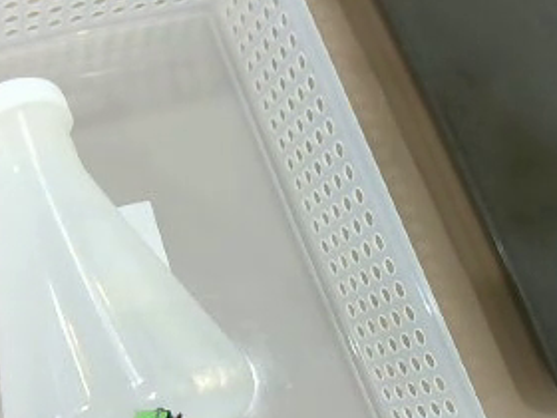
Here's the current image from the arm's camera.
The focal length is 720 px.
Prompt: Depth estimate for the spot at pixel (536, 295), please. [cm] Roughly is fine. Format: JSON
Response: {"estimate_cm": 42}

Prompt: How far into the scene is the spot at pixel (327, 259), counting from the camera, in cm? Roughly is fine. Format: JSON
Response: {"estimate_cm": 37}

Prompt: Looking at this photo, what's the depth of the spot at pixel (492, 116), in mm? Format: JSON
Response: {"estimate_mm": 450}

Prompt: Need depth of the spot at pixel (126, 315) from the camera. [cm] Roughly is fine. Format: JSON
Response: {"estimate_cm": 27}

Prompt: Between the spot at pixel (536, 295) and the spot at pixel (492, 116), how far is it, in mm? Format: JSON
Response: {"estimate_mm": 119}

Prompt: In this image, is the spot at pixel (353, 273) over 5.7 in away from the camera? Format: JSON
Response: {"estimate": true}

